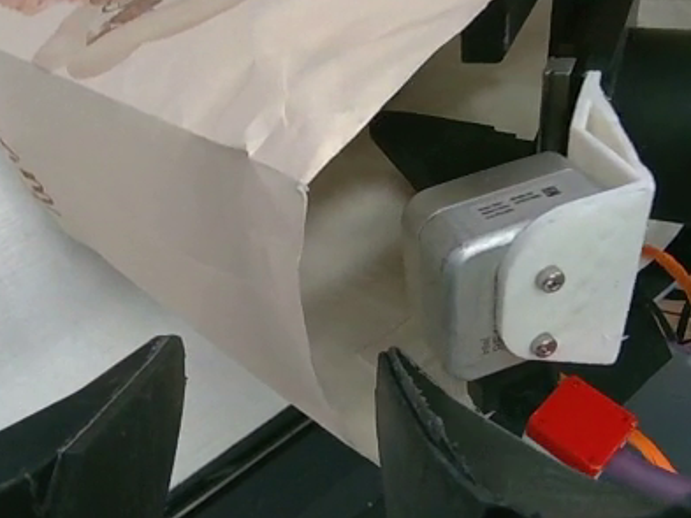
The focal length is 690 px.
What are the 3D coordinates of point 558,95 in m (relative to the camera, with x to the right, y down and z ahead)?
(0.056, -0.043, 0.186)

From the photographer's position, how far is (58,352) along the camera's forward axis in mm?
365

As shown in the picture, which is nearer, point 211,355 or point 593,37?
point 593,37

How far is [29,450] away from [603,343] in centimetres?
13.0

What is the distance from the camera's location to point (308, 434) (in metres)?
0.427

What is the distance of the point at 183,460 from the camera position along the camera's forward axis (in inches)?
15.36

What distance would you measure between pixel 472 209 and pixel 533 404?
53 mm

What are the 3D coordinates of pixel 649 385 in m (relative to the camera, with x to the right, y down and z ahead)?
(0.240, 0.100, 0.559)

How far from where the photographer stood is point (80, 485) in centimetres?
8.1

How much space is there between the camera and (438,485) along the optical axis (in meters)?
0.080

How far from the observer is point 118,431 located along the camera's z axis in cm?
9.6

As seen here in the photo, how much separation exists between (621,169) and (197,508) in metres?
0.320

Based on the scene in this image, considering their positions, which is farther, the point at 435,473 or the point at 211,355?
the point at 211,355

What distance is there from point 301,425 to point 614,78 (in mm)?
296

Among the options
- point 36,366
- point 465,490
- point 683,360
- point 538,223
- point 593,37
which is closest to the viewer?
point 465,490

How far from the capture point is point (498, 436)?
0.094 metres

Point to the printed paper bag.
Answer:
(199, 111)

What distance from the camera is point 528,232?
0.481 ft
